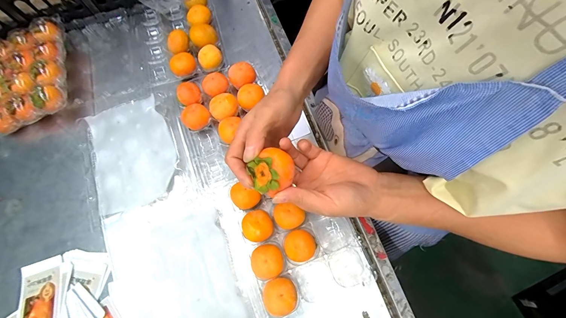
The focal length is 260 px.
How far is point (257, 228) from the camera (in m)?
0.401
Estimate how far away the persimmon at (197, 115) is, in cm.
48.6
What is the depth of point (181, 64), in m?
0.510
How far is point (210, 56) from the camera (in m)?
0.514
